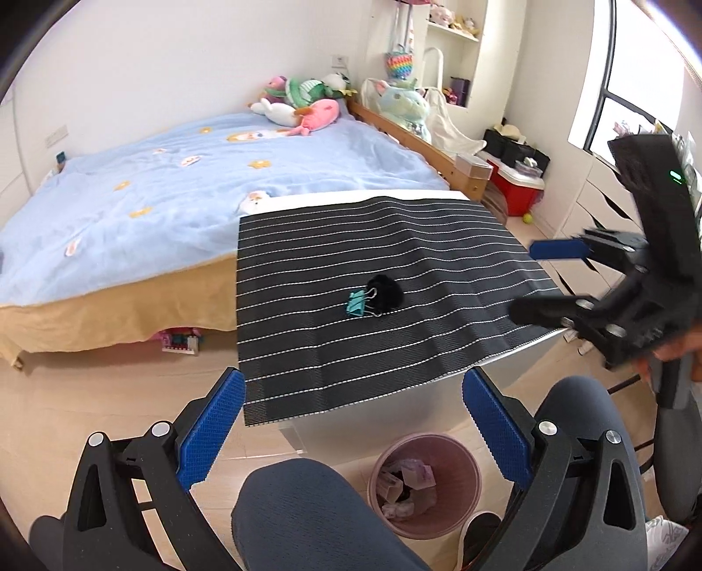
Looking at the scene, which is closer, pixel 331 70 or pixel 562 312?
pixel 562 312

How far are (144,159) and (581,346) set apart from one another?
6.712 feet

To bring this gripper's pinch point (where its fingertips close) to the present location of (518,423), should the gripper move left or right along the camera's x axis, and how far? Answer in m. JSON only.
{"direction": "right", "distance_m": 0.052}

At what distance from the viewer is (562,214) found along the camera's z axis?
124.2cm

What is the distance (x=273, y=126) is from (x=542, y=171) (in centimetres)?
157.7

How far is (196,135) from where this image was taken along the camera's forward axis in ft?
3.08

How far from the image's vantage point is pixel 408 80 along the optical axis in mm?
1008

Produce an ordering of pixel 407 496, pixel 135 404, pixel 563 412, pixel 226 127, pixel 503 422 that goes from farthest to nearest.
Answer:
pixel 226 127
pixel 135 404
pixel 407 496
pixel 563 412
pixel 503 422

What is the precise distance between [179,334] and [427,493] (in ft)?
2.72

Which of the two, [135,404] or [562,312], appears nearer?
[562,312]

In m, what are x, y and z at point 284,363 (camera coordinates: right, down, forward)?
(-0.060, 0.056, 0.222)

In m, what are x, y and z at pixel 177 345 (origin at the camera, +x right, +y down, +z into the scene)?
(-0.548, 0.147, 0.699)

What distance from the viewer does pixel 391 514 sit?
447 mm

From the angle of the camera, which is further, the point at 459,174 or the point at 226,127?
the point at 226,127

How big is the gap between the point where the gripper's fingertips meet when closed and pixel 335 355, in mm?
103

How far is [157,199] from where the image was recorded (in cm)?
52.8

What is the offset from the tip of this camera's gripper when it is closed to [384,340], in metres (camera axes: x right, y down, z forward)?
(0.028, 0.004, 0.115)

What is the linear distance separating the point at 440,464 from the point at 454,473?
49 mm

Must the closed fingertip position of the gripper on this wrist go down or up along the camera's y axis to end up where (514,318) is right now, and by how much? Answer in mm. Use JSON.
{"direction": "up", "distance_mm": 23}

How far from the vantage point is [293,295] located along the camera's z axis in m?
0.27

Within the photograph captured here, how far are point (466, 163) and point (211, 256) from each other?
0.55m

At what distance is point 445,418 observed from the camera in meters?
0.45

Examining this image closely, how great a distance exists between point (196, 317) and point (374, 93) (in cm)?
123.8

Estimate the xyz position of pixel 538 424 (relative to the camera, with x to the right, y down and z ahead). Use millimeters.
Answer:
(58, 40, 64)

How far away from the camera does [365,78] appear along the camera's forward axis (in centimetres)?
104.2

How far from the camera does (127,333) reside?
52.1 centimetres

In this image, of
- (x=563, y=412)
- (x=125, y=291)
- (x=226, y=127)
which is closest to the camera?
(x=563, y=412)
